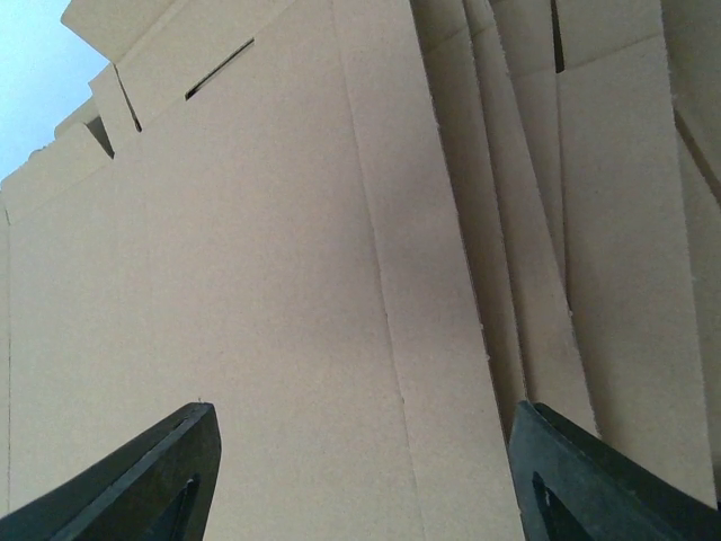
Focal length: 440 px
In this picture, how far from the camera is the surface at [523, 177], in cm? 13.3 cm
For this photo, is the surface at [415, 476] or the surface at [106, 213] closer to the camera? the surface at [415, 476]
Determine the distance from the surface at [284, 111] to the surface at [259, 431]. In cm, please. 13.4 cm
